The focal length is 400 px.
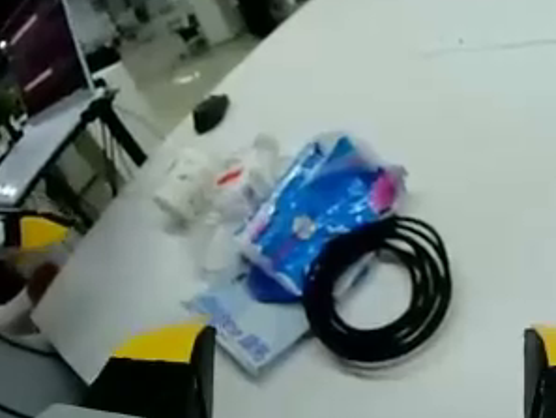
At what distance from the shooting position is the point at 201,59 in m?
4.043

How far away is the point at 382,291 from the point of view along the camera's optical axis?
0.958ft

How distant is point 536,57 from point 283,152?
1.146ft

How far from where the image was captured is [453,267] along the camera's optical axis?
0.899 ft

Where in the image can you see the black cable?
(379, 289)

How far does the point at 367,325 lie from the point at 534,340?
199 millimetres

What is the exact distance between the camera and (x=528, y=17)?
0.460 m

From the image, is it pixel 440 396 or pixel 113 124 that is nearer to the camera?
pixel 440 396

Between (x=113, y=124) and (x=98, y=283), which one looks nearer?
(x=98, y=283)

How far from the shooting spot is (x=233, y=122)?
0.642 meters

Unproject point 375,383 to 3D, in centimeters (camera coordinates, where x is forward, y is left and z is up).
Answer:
(24.5, -6.0, -12.0)

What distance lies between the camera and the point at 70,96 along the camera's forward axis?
649 millimetres

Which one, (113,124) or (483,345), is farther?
(113,124)

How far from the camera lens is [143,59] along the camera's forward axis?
452.9 centimetres

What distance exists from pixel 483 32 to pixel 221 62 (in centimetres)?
338.9

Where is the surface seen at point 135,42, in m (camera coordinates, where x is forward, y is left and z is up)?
(4.666, 1.970, 2.075)

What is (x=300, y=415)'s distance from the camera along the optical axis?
0.254 m
